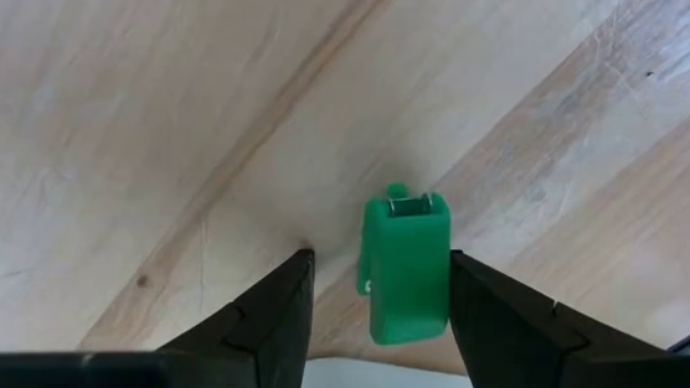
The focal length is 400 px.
**Question:** Is the green stapler remover at 406,265 in excess of 20 centimetres from the lens?
A) No B) Yes
**Answer:** A)

**Question:** In this photo, does the spot at 552,122 lie less than 20 centimetres from the point the shot was taken from?
A) Yes B) No
**Answer:** A)

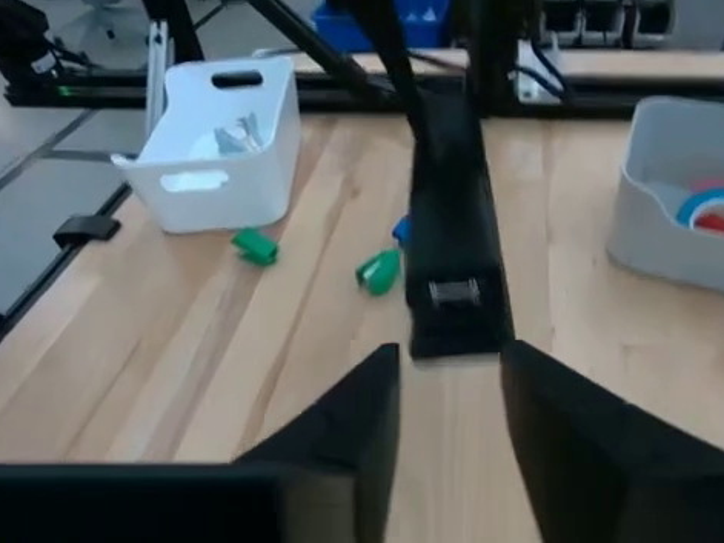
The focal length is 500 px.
**Question:** Is the spot at 208,288 in excess of 20 centimetres from the lens?
A) No B) Yes
**Answer:** B)

**Question:** In this photo, does the spot at 123,80 lie less than 28 centimetres from the point the shot was taken from?
A) Yes B) No
**Answer:** B)

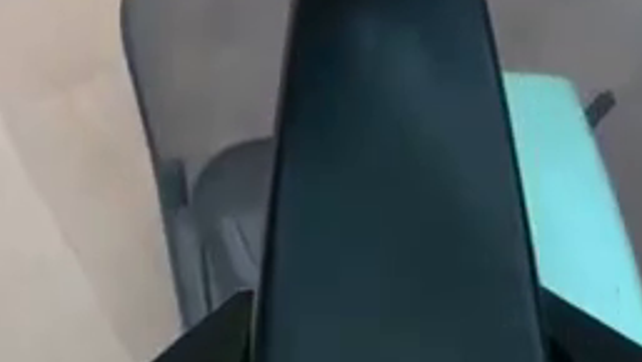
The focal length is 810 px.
**Question:** Is the black stapler at 388,230 in excess of 20 centimetres from the lens?
A) Yes B) No
**Answer:** B)

**Question:** In this photo, does the spot at 433,173 lie less than 6 centimetres from the point the shot was taken from?
A) Yes B) No
**Answer:** B)

